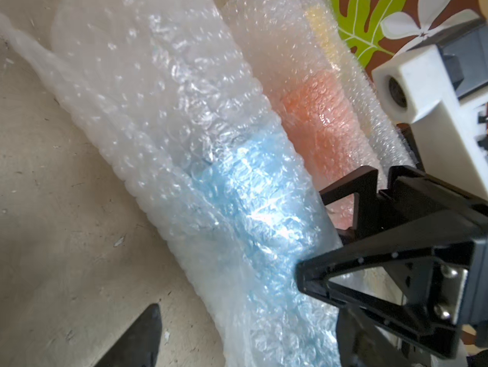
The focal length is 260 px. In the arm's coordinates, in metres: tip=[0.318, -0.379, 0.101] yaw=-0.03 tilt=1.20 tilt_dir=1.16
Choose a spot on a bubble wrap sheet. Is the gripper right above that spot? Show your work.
Bubble wrap sheet: at (145, 71)
Where the gripper would land: (148, 330)
Offset right in the image ≈ -0.059 m
Offset up in the image ≈ 0.083 m
Image right, in the arm's axes = (cos(yaw), sin(yaw)) = (cos(-0.03), sin(-0.03)) = (1.000, -0.030)
Image up, in the arm's axes = (-sin(yaw), cos(yaw)) = (0.030, 1.000)
Move = offset right × image right + offset up × image up = -0.059 × (1.000, -0.030) + 0.083 × (0.030, 1.000) = (-0.057, 0.085) m
Goal = tip + move = (0.318, -0.379) + (-0.057, 0.085) = (0.261, -0.294) m
Length of the move = √((-0.057)² + 0.085²) = 0.102 m
Lined up (within 0.02 m)? 0.102 ≥ 0.02, so no
